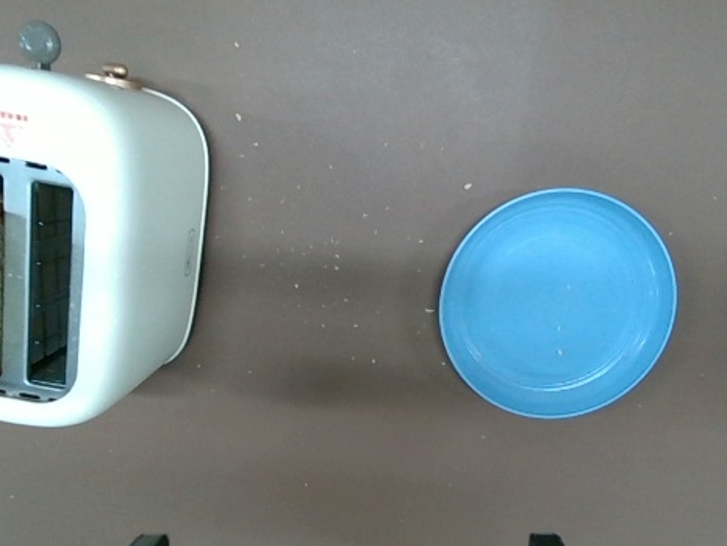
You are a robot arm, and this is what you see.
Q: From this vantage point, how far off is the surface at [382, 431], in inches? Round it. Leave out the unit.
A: 22
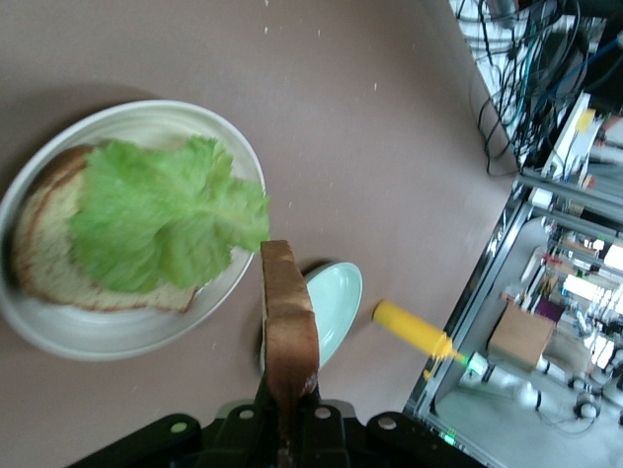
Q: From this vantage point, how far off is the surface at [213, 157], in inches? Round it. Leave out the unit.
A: 12
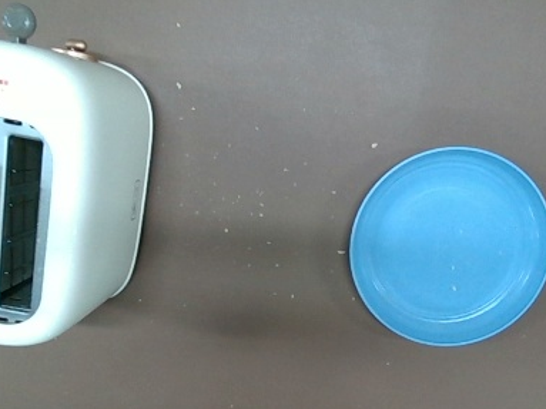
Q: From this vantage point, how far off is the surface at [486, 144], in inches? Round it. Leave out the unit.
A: 21
